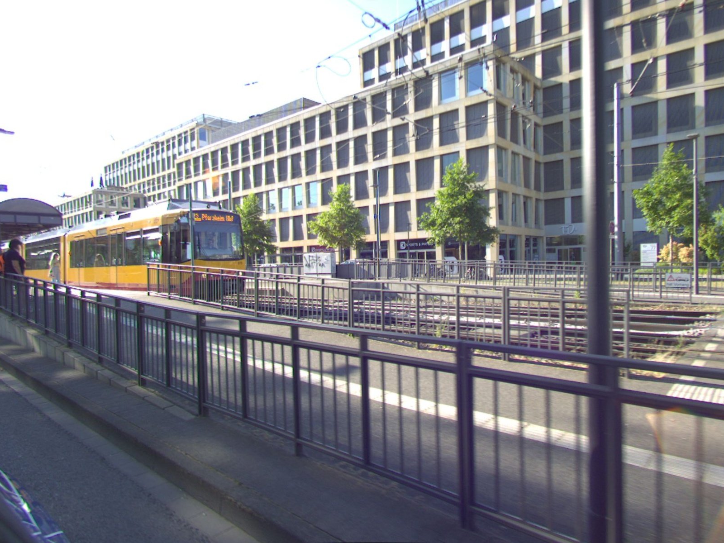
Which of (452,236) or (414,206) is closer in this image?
(452,236)

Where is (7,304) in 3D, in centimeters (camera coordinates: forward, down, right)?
(1025, 72, -784)

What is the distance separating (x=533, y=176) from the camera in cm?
4413

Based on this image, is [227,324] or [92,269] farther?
[92,269]

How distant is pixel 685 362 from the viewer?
5209 mm

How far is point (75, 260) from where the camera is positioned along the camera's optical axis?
74.1 ft

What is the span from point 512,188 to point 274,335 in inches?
1452

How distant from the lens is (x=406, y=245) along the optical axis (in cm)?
4507

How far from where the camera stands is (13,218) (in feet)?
42.6

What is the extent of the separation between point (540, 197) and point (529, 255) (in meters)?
6.05

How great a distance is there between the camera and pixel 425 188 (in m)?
43.0

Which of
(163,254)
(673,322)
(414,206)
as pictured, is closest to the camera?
(673,322)

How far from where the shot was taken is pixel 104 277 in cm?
1960

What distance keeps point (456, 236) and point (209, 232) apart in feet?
72.9

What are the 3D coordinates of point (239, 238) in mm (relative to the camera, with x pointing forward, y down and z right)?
(16380, -1148, -4397)

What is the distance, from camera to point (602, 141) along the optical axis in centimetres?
199

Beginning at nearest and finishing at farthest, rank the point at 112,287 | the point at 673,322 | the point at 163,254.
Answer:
the point at 673,322
the point at 163,254
the point at 112,287

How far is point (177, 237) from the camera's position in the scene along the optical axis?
15233 mm

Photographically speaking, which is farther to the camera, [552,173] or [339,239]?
[552,173]

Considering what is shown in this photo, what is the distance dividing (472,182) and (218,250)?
21.0 meters

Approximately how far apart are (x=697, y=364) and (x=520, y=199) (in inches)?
1533

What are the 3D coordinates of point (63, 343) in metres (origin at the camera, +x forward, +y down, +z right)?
(7.59, 1.15, -4.91)

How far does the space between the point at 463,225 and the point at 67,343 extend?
88.4ft
